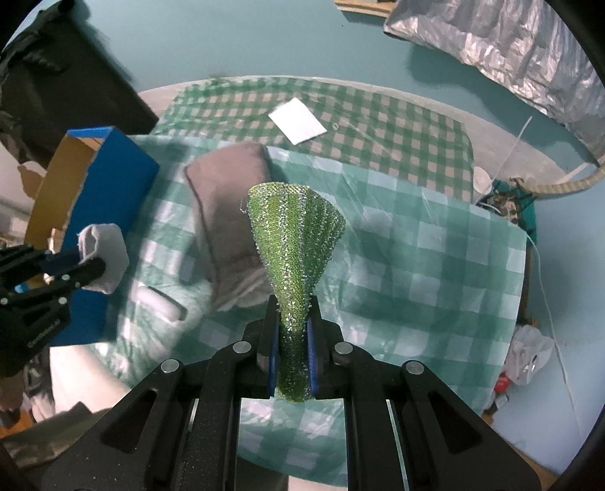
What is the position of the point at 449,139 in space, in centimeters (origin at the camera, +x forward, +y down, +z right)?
(56.7, -33.6, 50.2)

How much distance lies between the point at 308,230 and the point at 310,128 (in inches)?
24.95

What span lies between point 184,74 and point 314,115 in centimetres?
60.1

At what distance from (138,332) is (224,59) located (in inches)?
34.08

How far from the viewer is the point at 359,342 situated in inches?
8.44

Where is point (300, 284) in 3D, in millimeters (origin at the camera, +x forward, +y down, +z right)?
(103, 18, 3)

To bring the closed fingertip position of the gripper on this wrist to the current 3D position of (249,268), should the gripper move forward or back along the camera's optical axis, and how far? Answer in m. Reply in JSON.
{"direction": "forward", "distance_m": 0.056}

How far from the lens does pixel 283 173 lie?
0.267m

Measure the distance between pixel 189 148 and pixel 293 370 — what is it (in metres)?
0.321

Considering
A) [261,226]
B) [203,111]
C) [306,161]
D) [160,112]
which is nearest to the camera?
[261,226]

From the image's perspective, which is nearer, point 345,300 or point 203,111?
point 345,300

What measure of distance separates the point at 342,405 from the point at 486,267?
22.9cm

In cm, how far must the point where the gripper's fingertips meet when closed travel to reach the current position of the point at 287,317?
2.9

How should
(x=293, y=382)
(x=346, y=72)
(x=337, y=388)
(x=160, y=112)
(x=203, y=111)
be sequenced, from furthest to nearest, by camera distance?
(x=160, y=112)
(x=203, y=111)
(x=346, y=72)
(x=293, y=382)
(x=337, y=388)

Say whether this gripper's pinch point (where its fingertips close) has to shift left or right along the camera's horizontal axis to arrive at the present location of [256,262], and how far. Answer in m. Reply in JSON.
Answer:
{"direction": "left", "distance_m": 0.031}

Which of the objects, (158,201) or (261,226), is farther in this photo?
(158,201)

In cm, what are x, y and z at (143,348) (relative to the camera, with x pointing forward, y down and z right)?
(24.0, 13.8, -19.7)

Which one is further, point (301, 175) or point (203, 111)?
point (203, 111)

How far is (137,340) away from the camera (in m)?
0.244

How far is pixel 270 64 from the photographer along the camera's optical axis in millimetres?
621

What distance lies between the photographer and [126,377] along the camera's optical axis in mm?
232

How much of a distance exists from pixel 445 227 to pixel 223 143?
302 mm

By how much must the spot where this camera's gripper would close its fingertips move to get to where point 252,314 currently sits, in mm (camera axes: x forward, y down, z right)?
(106, 37, -43)

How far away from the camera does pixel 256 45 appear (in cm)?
54.0

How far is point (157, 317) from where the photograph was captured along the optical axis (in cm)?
24.8

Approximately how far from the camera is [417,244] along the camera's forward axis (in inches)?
8.95

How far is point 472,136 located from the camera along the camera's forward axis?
24.02 inches
